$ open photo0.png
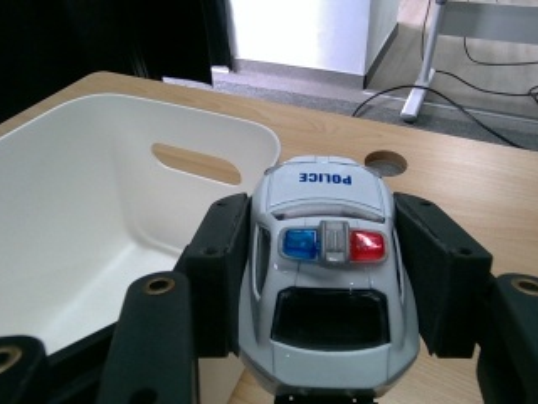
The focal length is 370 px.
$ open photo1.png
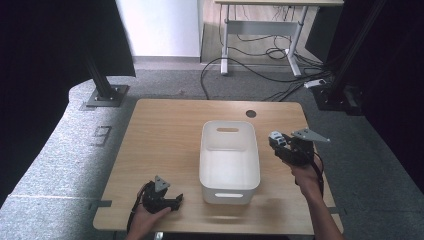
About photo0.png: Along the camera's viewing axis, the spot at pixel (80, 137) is 28.7 cm out.
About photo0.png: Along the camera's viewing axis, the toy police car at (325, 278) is 7.6 cm out.
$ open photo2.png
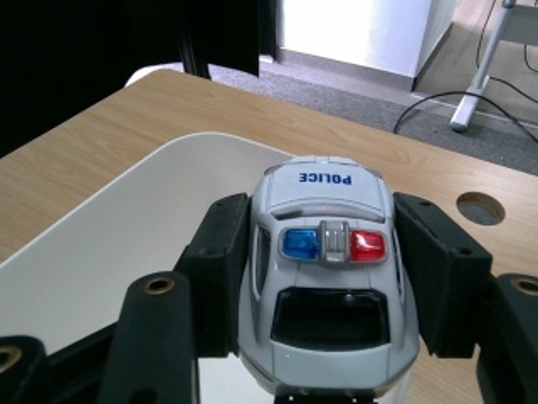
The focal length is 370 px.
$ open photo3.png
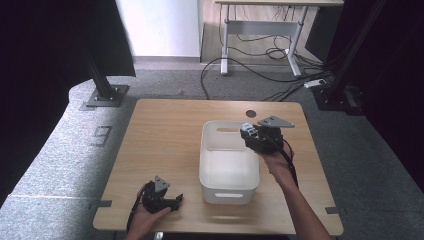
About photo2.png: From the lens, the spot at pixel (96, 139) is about 50.9 cm away.
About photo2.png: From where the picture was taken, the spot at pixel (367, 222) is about 8.2 cm away.
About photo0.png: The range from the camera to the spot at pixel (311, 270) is 7.7 cm.
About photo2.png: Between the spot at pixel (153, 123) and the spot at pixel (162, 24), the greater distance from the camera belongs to the spot at pixel (162, 24).
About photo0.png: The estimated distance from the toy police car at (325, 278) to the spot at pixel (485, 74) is 222.0 cm.
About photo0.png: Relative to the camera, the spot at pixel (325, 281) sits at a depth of 7.6 cm.
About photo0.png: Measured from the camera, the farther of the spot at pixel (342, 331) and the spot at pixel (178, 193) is the spot at pixel (178, 193).
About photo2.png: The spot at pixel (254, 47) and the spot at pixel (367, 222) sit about 153.5 cm from each other.
